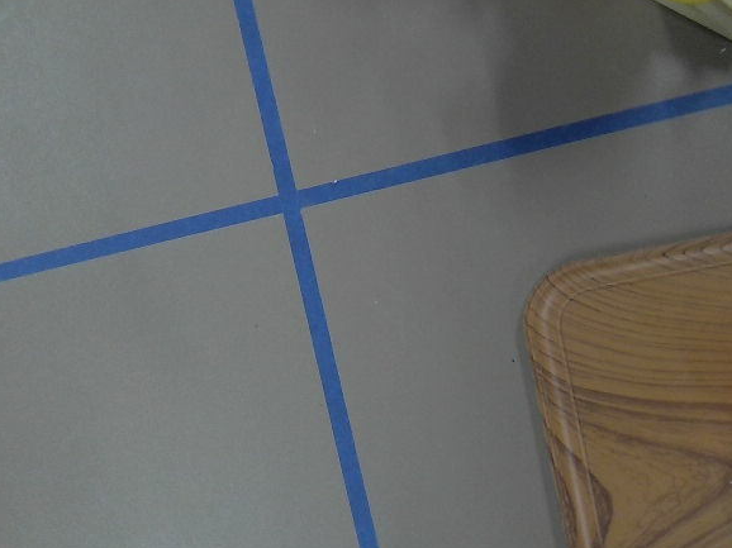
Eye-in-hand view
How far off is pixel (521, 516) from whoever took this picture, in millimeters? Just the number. 312
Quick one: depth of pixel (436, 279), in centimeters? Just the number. 31.5
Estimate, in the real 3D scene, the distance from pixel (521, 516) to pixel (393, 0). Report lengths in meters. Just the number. 0.284
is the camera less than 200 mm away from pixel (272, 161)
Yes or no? No
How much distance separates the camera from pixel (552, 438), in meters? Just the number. 0.303
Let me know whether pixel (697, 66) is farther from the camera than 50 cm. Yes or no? No
